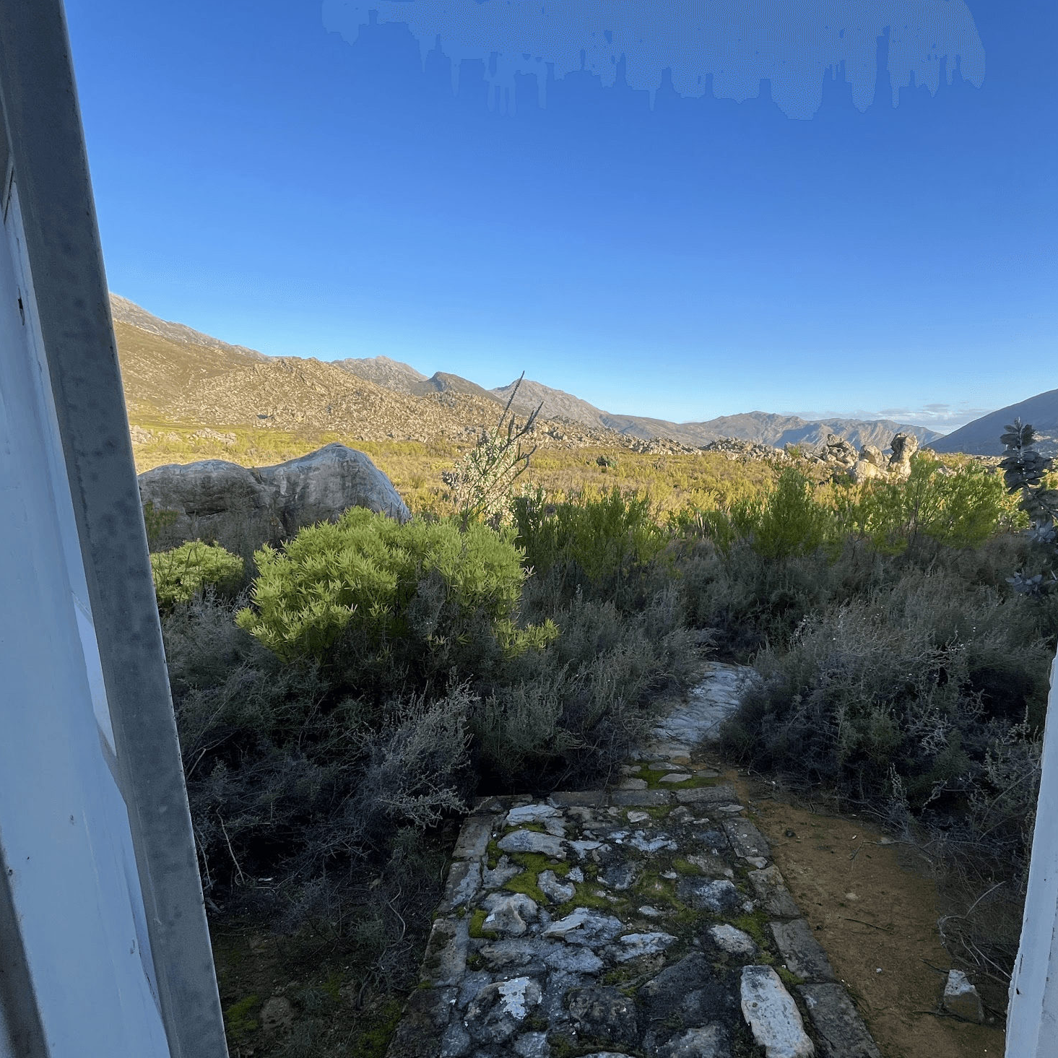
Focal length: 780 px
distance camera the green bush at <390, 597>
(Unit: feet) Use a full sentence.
The green bush at <390, 597> has a depth from the camera of 15.6 feet.

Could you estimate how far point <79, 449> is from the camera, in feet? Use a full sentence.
Point <79, 449> has a depth from the camera of 6.3 feet.

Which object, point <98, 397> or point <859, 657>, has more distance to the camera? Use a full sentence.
Of the pair point <98, 397> and point <859, 657>, the one farther out is point <859, 657>.

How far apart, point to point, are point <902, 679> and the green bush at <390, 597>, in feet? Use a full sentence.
Between point <902, 679> and the green bush at <390, 597>, the distance is 10.3 feet.

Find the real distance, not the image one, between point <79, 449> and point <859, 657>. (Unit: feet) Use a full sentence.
As the crow flies, point <79, 449> to point <859, 657> is 13.9 feet.

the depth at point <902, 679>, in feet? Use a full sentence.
Point <902, 679> sits 15.6 feet from the camera.

